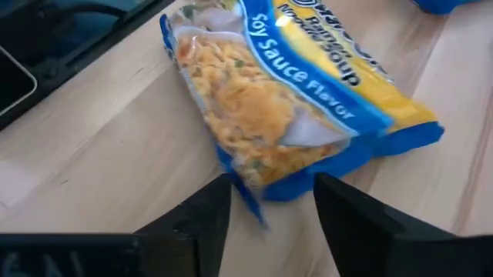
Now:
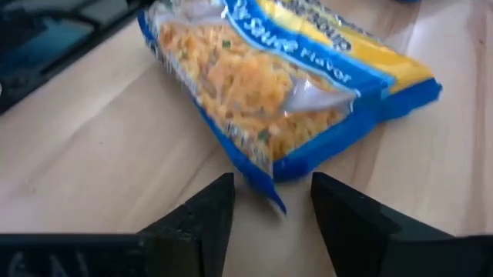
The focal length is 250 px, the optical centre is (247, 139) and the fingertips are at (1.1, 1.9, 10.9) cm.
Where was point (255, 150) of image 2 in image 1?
[247, 176]
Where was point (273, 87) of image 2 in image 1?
[276, 118]
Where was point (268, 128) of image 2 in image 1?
[262, 158]
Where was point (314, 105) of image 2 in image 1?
[309, 140]
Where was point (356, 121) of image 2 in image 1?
[351, 155]
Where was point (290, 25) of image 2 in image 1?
[304, 52]
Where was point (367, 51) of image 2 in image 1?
[374, 88]
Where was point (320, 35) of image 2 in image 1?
[331, 66]
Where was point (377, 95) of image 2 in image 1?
[375, 134]
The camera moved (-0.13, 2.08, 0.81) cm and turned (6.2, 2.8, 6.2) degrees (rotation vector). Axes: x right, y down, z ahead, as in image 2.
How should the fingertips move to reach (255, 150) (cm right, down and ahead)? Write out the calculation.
In image 1: (247, 176)
Lens distortion: small
With the camera's turn undone = (247, 176) rotated by (-6.2, -2.8, -6.2) degrees = (240, 205)
Disparity in y = 205 − 150 = 55 px
Pixels from centre = 205 − 139 = 66 px
Depth = (focal length × move down − pixels from centre × move ahead) / disparity = (250 × 2.08 − 66 × 0.81) / 55 = (520 − 53.46) / 55 = 466.54 / 55 = 8.5 cm
Right of the camera = (x − centre x) × depth / focal length = (255 − 247) × 8.5 / 250 = 0.3 cm
Down from the camera = (y − centre y) × depth / focal length = (150 − 139) × 8.5 / 250 = 0.4 cm
From the fingertips = (right, down, depth) − fingertips = (0.3, 0.4, 8.5) − (1.1, 1.9, 10.9) = (-0.8, -1.5, -2.4) cm
Between the fingers? no
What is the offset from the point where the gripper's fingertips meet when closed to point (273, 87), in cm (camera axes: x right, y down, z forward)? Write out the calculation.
In image 1: (276, 118)
Lens distortion: small
With the camera's turn undone = (276, 118) rotated by (-6.2, -2.8, -6.2) degrees = (263, 143)
Disparity in y = 143 − 87 = 56 px
Pixels from centre = 143 − 139 = 4 px
Depth = (focal length × move down − pixels from centre × move ahead) / disparity = (250 × 2.08 − 4 × 0.81) / 56 = (520 − 3.24) / 56 = 516.76 / 56 = 9.2 cm
Right of the camera = (x − centre x) × depth / focal length = (273 − 247) × 9.2 / 250 = 1.0 cm
Down from the camera = (y − centre y) × depth / focal length = (87 − 139) × 9.2 / 250 = -1.9 cm
From the fingertips = (right, down, depth) − fingertips = (1.0, -1.9, 9.2) − (1.1, 1.9, 10.9) = (-0.1, -3.8, -1.7) cm
Between the fingers? no
